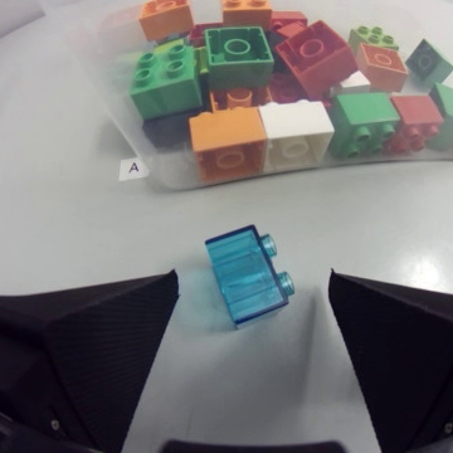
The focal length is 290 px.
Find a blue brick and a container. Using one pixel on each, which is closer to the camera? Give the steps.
Blue brick: pixel (244, 277), depth ≈ 9.4 cm
Container: pixel (296, 136), depth ≈ 11.9 cm
Compare the depths: 9.4 < 11.9
Closer to the camera: blue brick
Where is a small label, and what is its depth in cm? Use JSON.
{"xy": [130, 169], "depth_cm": 14.9}
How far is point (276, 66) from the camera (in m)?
0.082
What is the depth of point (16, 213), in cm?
13.4
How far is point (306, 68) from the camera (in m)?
0.083
